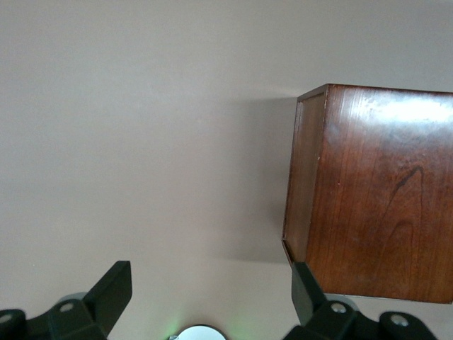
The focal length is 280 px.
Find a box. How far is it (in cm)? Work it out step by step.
Pixel: (382, 205)
Edges: (365, 295), (380, 89)
Apparent span = √((380 − 365)² + (295 − 89)²) = 207 px
Actual span ≈ 33.7 cm
Depth = focal length × actual span / apparent span = 280 × 33.7 / 207 = 45.6 cm
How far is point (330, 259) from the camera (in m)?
0.454
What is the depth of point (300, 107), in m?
0.593
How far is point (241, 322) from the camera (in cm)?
71.8
